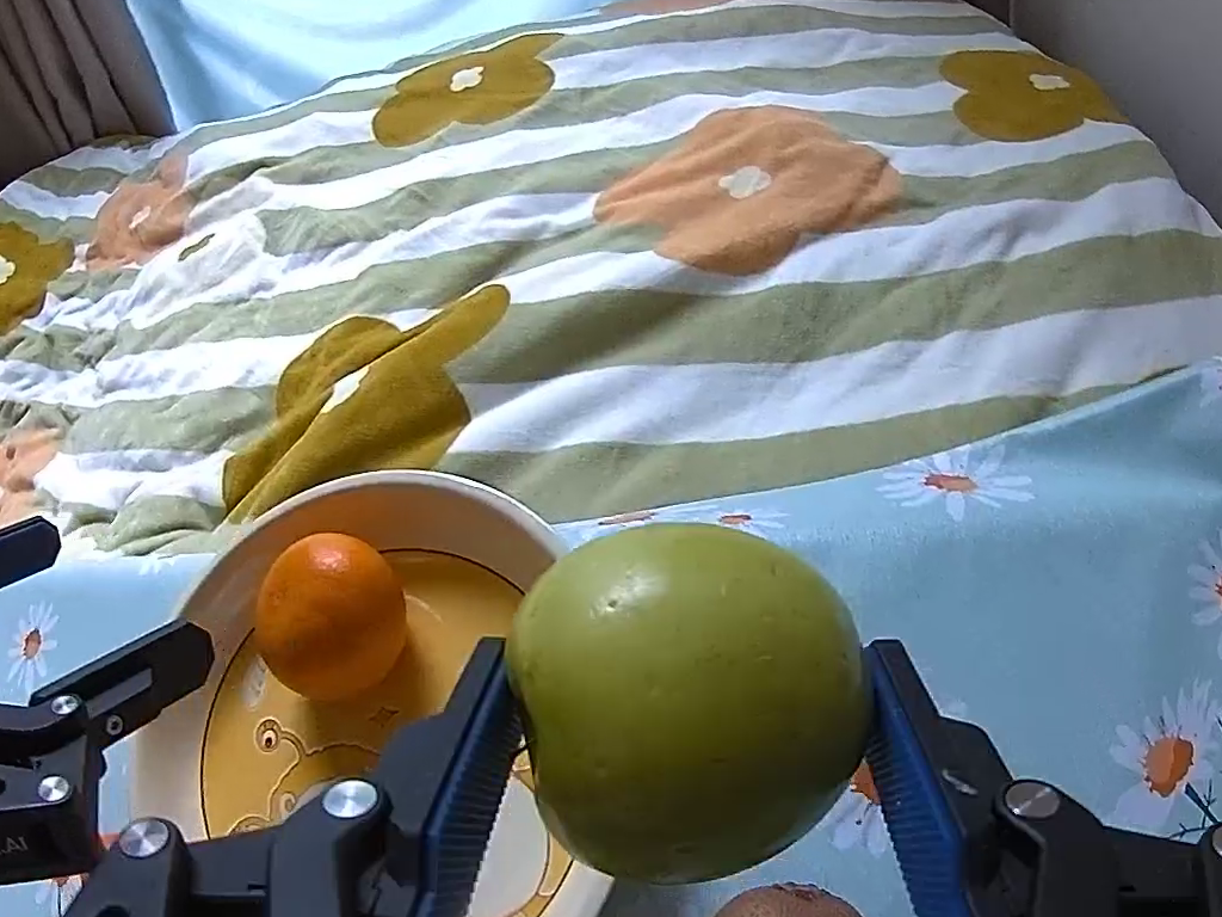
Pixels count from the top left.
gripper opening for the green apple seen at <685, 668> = 4.9 cm
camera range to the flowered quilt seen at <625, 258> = 60.7 cm
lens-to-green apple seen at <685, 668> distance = 9.2 cm
